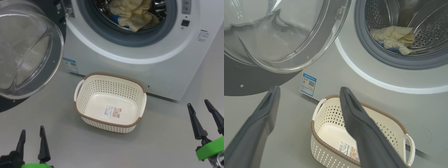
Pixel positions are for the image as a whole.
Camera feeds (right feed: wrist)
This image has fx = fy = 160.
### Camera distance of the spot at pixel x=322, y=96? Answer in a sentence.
Seen from the camera, the spot at pixel x=322, y=96 lies at a depth of 26.8 inches.

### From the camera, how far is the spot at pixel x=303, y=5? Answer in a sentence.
Measured from the camera, the spot at pixel x=303, y=5 is 11.8 inches away.

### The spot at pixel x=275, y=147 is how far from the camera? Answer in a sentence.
The estimated depth of the spot at pixel x=275, y=147 from the camera is 20.9 inches.

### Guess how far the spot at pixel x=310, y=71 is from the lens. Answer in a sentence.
As far as I can tell, the spot at pixel x=310, y=71 is 25.0 inches from the camera.

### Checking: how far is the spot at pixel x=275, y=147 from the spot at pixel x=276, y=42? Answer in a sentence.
The real-world distance between the spot at pixel x=275, y=147 and the spot at pixel x=276, y=42 is approximately 15.4 inches.

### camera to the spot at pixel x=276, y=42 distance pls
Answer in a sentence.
Measured from the camera, the spot at pixel x=276, y=42 is 12.0 inches away.

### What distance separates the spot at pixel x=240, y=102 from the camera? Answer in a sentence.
From the viewpoint of this photo, the spot at pixel x=240, y=102 is 24.5 inches away.

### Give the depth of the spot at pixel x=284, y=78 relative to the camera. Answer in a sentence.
From the viewpoint of this photo, the spot at pixel x=284, y=78 is 16.1 inches away.

